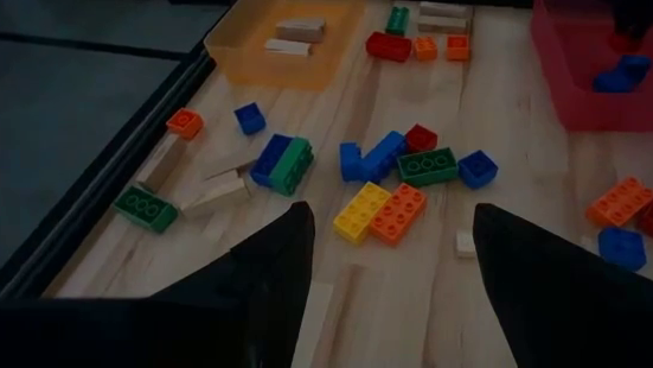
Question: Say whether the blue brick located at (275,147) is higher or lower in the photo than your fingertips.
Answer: higher

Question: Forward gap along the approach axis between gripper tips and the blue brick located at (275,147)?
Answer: 34.2 cm

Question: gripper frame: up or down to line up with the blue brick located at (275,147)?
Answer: down

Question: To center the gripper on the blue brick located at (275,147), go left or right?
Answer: left

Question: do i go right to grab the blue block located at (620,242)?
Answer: yes

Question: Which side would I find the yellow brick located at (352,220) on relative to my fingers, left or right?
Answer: left

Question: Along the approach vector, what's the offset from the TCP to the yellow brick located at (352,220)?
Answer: 25.5 cm

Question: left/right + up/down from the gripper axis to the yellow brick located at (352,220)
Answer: left: 2.3 cm, down: 14.1 cm

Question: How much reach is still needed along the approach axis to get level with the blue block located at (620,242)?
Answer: 21.6 cm

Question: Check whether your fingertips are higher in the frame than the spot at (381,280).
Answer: yes

